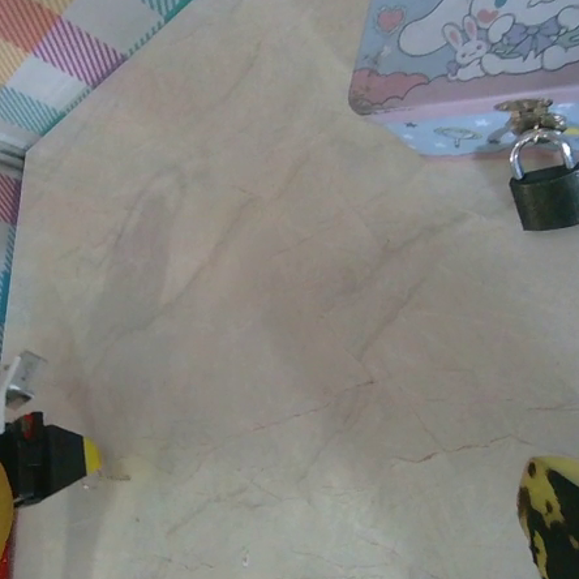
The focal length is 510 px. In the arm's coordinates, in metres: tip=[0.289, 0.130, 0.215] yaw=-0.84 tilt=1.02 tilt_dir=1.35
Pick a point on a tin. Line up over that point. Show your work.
Tin: at (496, 43)
Where the gripper would land: (565, 464)
Error right in the image ~ 0.022 m, ignoring height (the point only appears left of the landing spot because of the viewpoint)
Error up in the image ~ 0.171 m
Image right, in the arm's axes = (cos(yaw), sin(yaw)) = (cos(-0.84), sin(-0.84)) = (0.667, -0.745)
Image up, in the arm's axes = (-sin(yaw), cos(yaw)) = (0.745, 0.667)
Move = error right * image right + error up * image up = 0.022 * (0.667, -0.745) + 0.171 * (0.745, 0.667) = (0.142, 0.098) m
New position = tip + move = (0.289, 0.130) + (0.142, 0.098) = (0.431, 0.228) m
Distance to move = sqrt(0.142**2 + 0.098**2) = 0.173 m
Lined up to begin with (within 0.02 m)? 0.173 >= 0.02, so no
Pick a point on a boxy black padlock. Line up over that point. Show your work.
Boxy black padlock: at (552, 193)
Where the gripper would land: (565, 464)
Error right in the image ~ 0.023 m, ignoring height (the point only appears left of the landing spot because of the viewpoint)
Error up in the image ~ 0.119 m
Image right, in the arm's axes = (cos(yaw), sin(yaw)) = (cos(-0.84), sin(-0.84)) = (0.667, -0.745)
Image up, in the arm's axes = (-sin(yaw), cos(yaw)) = (0.745, 0.667)
Move = error right * image right + error up * image up = 0.023 * (0.667, -0.745) + 0.119 * (0.745, 0.667) = (0.104, 0.062) m
New position = tip + move = (0.289, 0.130) + (0.104, 0.062) = (0.393, 0.192) m
Distance to move = sqrt(0.104**2 + 0.062**2) = 0.121 m
Lined up to begin with (within 0.02 m)? 0.121 >= 0.02, so no
